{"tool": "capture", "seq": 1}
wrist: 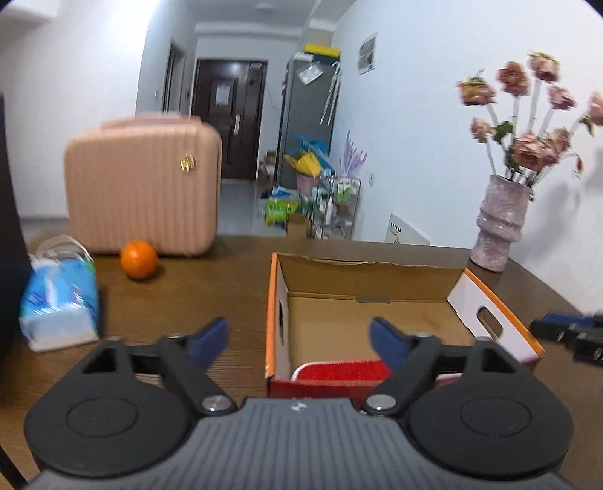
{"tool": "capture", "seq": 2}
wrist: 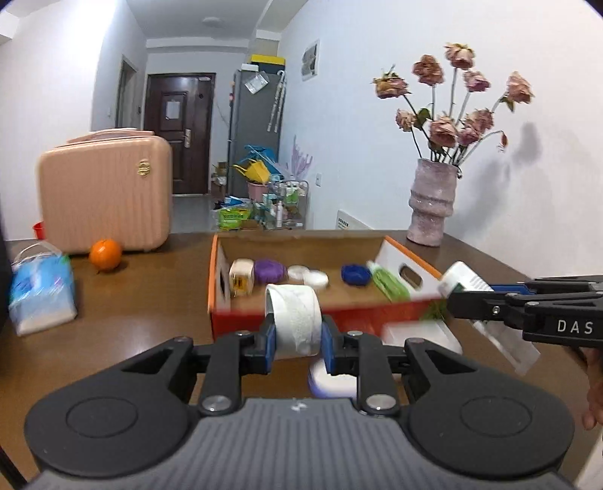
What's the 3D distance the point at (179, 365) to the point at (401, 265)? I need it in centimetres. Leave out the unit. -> 47
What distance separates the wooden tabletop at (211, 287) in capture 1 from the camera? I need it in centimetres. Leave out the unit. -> 42
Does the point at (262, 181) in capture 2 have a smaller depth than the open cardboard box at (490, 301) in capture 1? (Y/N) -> N.
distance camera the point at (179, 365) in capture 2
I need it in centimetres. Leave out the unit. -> 7
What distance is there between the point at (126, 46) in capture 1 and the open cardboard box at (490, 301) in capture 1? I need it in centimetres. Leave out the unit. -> 305
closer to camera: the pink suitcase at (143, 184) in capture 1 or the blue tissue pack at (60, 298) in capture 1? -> blue tissue pack
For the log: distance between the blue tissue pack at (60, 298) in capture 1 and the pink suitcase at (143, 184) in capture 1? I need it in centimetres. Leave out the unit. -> 24
